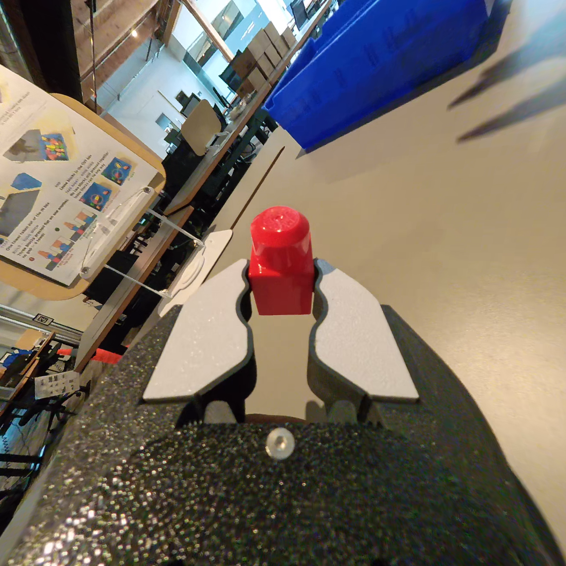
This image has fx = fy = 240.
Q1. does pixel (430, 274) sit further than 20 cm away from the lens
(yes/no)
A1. no

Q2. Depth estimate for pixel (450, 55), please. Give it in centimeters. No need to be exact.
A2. It's 26 cm away.

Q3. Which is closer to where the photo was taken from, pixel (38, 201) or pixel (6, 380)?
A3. Closer: pixel (38, 201)

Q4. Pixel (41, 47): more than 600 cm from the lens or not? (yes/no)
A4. no

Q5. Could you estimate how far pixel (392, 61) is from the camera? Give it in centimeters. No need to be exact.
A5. Roughly 28 cm.

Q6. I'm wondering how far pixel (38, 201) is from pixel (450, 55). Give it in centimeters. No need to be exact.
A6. It's about 64 cm.

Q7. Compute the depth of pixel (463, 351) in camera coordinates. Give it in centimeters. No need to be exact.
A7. Pixel (463, 351) sits about 13 cm away.

